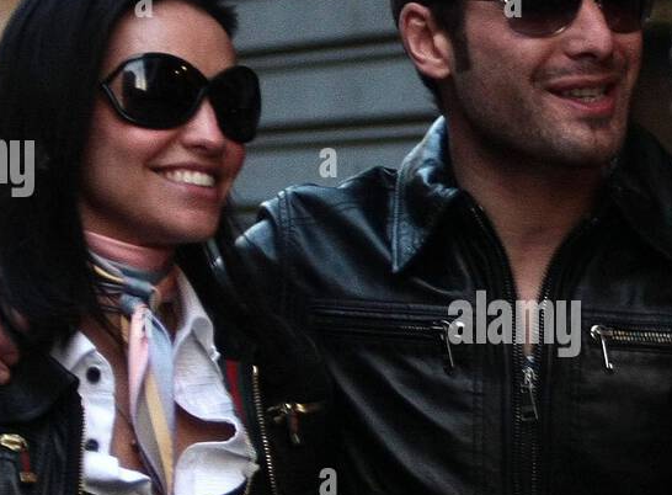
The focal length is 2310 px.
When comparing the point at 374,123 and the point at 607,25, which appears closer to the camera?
the point at 607,25

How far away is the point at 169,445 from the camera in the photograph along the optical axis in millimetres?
3024

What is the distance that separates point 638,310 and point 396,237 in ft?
1.20

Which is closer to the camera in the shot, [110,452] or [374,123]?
[110,452]

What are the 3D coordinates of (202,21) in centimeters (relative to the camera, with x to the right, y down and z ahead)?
(-18, -30, 312)

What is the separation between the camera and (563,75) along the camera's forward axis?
329 cm

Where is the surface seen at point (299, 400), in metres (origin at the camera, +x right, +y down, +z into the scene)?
(-0.05, 0.21, 3.12)

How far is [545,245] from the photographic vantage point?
10.8 ft

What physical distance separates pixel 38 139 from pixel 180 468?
462 mm

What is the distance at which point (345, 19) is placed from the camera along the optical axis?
811 centimetres

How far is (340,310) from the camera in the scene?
327 centimetres

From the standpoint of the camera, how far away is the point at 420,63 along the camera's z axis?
11.5 feet

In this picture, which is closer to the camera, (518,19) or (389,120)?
(518,19)

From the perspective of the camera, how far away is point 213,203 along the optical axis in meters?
3.08

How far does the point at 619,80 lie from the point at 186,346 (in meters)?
0.74

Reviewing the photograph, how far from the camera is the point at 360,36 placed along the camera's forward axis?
805cm

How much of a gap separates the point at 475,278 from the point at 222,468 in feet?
1.56

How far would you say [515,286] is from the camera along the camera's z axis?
323cm

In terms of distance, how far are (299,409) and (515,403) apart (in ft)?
0.98

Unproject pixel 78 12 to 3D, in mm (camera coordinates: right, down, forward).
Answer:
(-332, -302, 3040)

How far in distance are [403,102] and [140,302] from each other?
15.8 feet
